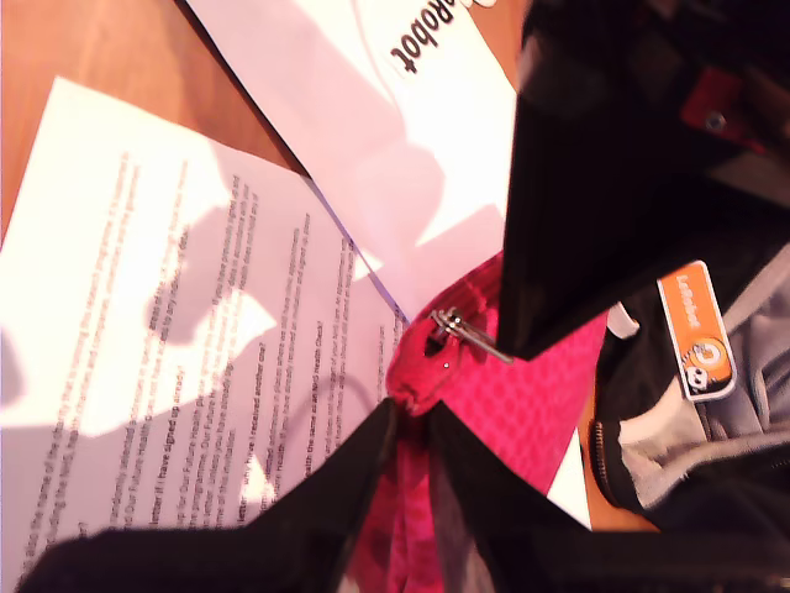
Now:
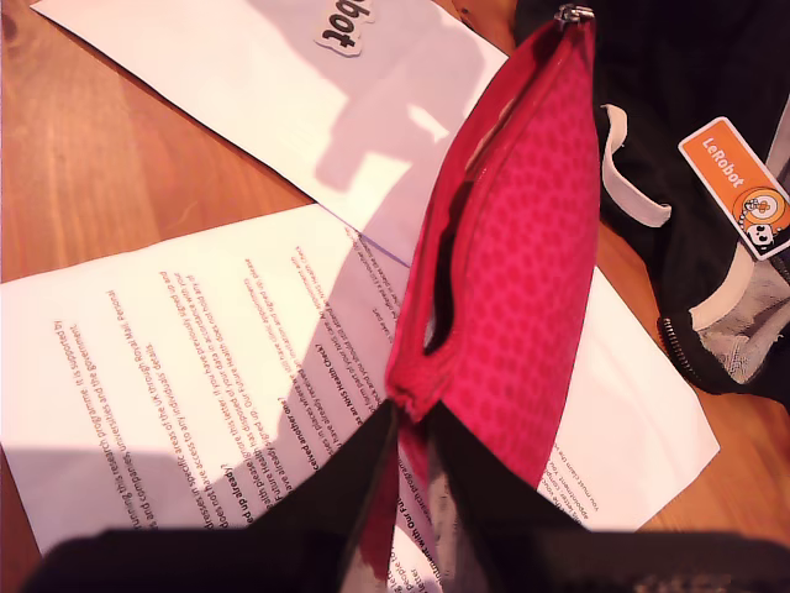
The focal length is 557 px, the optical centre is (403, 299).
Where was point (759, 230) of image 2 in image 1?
[697, 373]
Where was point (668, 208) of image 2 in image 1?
[636, 325]
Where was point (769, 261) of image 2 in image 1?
[694, 403]
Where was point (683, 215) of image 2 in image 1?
[644, 337]
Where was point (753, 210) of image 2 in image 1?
[698, 353]
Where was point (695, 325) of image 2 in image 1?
[621, 438]
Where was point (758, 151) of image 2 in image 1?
[721, 303]
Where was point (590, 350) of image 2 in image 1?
hidden
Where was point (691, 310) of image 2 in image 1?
[621, 423]
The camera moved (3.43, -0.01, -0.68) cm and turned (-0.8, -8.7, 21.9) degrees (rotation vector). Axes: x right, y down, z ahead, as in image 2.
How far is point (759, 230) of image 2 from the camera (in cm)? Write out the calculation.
Match in image 1: (697, 373)
Lens distortion: small
Without the rotation = (697, 373) rotated by (0.8, 8.7, -21.9) degrees = (819, 229)
Disparity in x = 819 - 759 = 60 px
Pixels from centre = 819 - 403 = 416 px
Depth = (focal length * move right - pixels from centre * move ahead) / disparity = (557 * 3.43 - 416 * (-0.68)) / 60 = (1910.51 - (-282.88)) / 60 = 2193.39 / 60 = 36.6 cm
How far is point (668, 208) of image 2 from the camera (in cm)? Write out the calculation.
Match in image 1: (636, 325)
Lens distortion: small
Without the rotation = (636, 325) rotated by (0.8, 8.7, -21.9) degrees = (732, 206)
Disparity in x = 732 - 668 = 64 px
Pixels from centre = 732 - 403 = 329 px
Depth = (focal length * move right - pixels from centre * move ahead) / disparity = (557 * 3.43 - 329 * (-0.68)) / 64 = (1910.51 - (-223.72)) / 64 = 2134.23 / 64 = 33.3 cm
